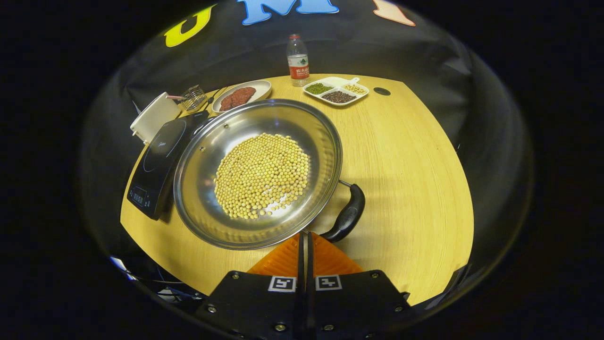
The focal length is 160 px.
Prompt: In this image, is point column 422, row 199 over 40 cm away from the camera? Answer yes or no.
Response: No.

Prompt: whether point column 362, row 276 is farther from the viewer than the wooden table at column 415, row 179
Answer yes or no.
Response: No.

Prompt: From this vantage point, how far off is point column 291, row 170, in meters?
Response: 0.237 m.

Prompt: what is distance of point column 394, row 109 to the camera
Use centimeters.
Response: 31.2 cm.

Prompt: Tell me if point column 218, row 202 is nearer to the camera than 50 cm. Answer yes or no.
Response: Yes.

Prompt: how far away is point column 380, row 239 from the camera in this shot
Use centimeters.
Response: 18.1 cm.

